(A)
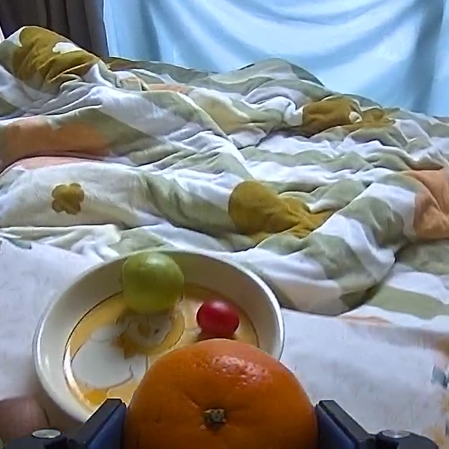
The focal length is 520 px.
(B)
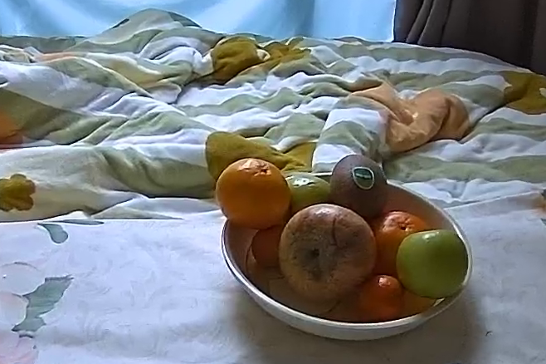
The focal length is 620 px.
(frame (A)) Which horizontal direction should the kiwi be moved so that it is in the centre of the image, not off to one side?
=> Right.
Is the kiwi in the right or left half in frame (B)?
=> Right.
